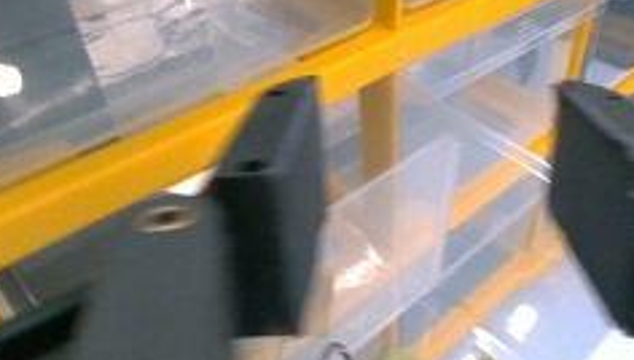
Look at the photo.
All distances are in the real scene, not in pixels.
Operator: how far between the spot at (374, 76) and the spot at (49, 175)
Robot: 88 mm
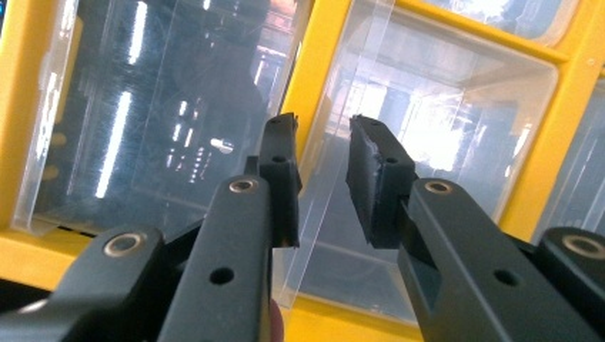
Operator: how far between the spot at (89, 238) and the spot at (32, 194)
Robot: 24 mm
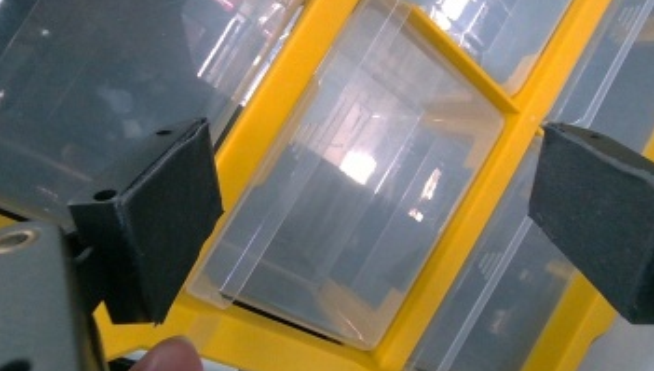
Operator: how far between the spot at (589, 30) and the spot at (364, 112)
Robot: 111 mm
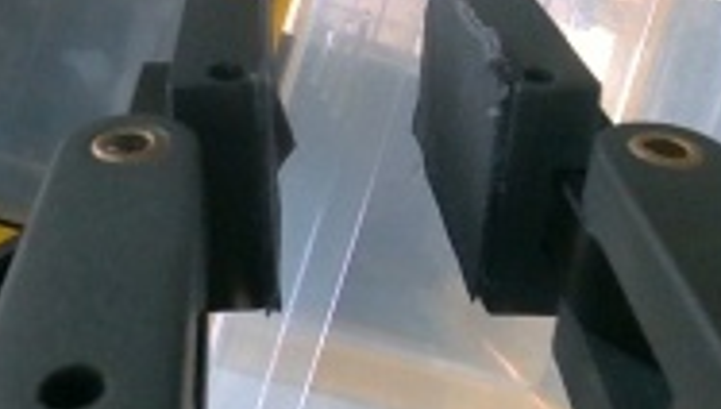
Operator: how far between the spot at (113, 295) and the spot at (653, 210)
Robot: 45 mm
